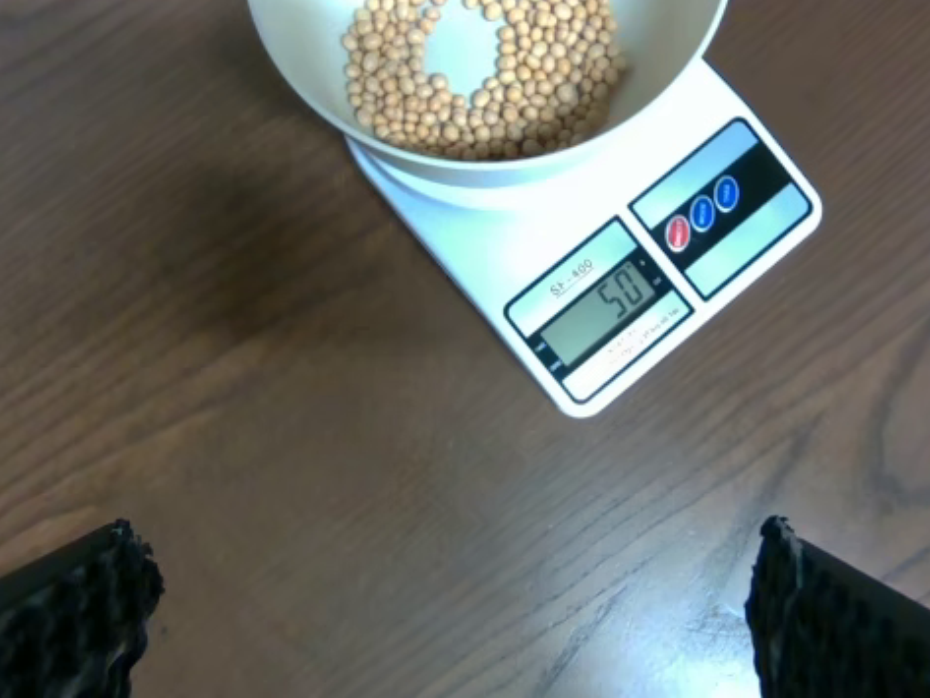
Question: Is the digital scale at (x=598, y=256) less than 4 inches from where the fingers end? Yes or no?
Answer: no

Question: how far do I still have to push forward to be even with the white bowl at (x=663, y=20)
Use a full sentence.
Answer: Along where the gripper points, the separation between its tips and the white bowl at (x=663, y=20) is 20.5 centimeters.

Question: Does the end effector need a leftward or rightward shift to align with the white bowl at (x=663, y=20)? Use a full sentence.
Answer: From the hand's current position, the white bowl at (x=663, y=20) is to the right.

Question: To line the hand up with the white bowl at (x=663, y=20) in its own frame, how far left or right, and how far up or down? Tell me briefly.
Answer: The gripper should go 8.0 centimeters right and 7.6 centimeters up.

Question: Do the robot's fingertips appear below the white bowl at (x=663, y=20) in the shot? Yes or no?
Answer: Yes.

